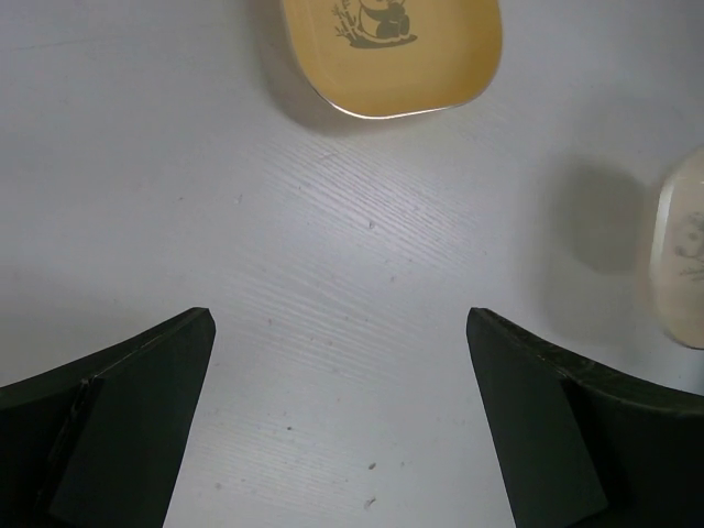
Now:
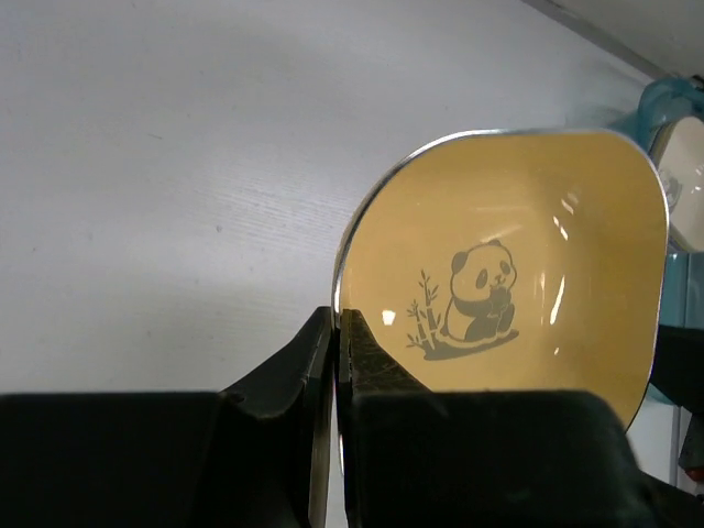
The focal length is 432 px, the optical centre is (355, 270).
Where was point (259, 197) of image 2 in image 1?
[421, 202]
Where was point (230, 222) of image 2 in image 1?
[384, 223]
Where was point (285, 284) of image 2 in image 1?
[421, 307]
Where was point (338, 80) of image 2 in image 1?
[536, 93]
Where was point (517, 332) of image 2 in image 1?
moved
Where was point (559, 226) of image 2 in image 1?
out of view
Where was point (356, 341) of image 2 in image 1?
on the gripper
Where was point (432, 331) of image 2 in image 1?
moved
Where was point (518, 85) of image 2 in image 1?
out of view
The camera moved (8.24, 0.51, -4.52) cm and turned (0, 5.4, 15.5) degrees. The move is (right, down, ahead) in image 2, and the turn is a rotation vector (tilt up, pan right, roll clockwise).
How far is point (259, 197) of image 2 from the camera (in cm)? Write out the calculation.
In image 1: (421, 202)
Lens distortion: small
Without the rotation = (421, 202) rotated by (0, -5.4, -15.5) degrees = (360, 193)
Shift in x = 360 - 259 = 101 px
Pixels from centre = 360 - 355 = 5 px
Depth = (focal length * move right - pixels from centre * move ahead) / shift = (432 * 8.24 - 5 * (-4.52)) / 101 = (3559.68 - (-22.6)) / 101 = 3582.28 / 101 = 35.5 cm
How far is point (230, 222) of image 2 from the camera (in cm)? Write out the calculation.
In image 1: (384, 223)
Lens distortion: small
Without the rotation = (384, 223) rotated by (0, -5.4, -15.5) degrees = (330, 222)
Shift in x = 330 - 230 = 100 px
Pixels from centre = 330 - 355 = -25 px
Depth = (focal length * move right - pixels from centre * move ahead) / shift = (432 * 8.24 - (-25) * (-4.52)) / 100 = (3559.68 - 113) / 100 = 3446.68 / 100 = 34.5 cm
